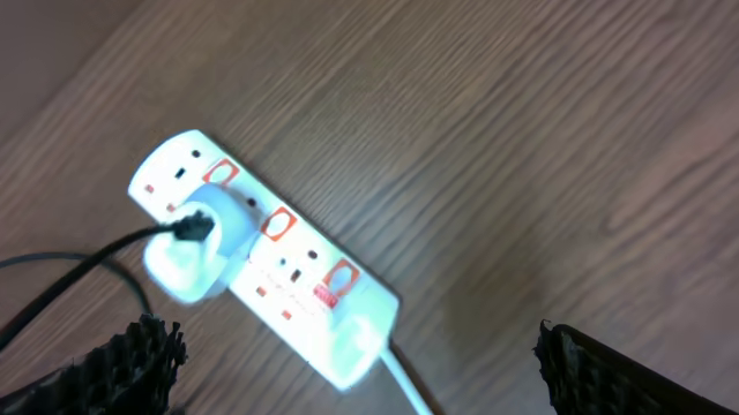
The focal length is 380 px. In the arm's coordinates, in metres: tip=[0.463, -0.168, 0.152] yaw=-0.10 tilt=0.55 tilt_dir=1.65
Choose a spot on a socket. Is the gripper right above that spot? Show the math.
Socket: at (267, 265)
Spot straight below the gripper: (393, 284)
Gap right in the picture ~ -0.081 m
Gap up in the picture ~ 0.013 m
Picture right, in the arm's axes = (cos(yaw), sin(yaw)) = (cos(-0.10), sin(-0.10)) = (0.995, -0.100)
Picture up, in the arm's axes = (-sin(yaw), cos(yaw)) = (0.100, 0.995)
Move = gap right * picture right + gap up * picture up = -0.081 * (0.995, -0.100) + 0.013 * (0.100, 0.995) = (-0.079, 0.021) m
Goal = tip + move = (0.463, -0.168) + (-0.079, 0.021) = (0.384, -0.147) m
Length of the move = sqrt((-0.079)**2 + 0.021**2) = 0.082 m
Lined up (within 0.02 m)? 0.082 >= 0.02, so no
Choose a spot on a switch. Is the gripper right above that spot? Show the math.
Switch: at (275, 225)
Spot straight below the gripper: (393, 284)
Gap right in the picture ~ -0.077 m
Gap up in the picture ~ 0.039 m
Picture right, in the arm's axes = (cos(yaw), sin(yaw)) = (cos(-0.10), sin(-0.10)) = (0.995, -0.100)
Picture up, in the arm's axes = (-sin(yaw), cos(yaw)) = (0.100, 0.995)
Move = gap right * picture right + gap up * picture up = -0.077 * (0.995, -0.100) + 0.039 * (0.100, 0.995) = (-0.073, 0.047) m
Goal = tip + move = (0.463, -0.168) + (-0.073, 0.047) = (0.390, -0.121) m
Length of the move = sqrt((-0.073)**2 + 0.047**2) = 0.087 m
Lined up (within 0.02 m)? 0.087 >= 0.02, so no
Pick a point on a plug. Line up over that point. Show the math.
Plug: at (191, 243)
Spot straight below the gripper: (393, 284)
Gap right in the picture ~ -0.115 m
Gap up in the picture ~ 0.027 m
Picture right, in the arm's axes = (cos(yaw), sin(yaw)) = (cos(-0.10), sin(-0.10)) = (0.995, -0.100)
Picture up, in the arm's axes = (-sin(yaw), cos(yaw)) = (0.100, 0.995)
Move = gap right * picture right + gap up * picture up = -0.115 * (0.995, -0.100) + 0.027 * (0.100, 0.995) = (-0.112, 0.038) m
Goal = tip + move = (0.463, -0.168) + (-0.112, 0.038) = (0.351, -0.130) m
Length of the move = sqrt((-0.112)**2 + 0.038**2) = 0.118 m
Already lined up (within 0.02 m)? 0.118 >= 0.02, so no
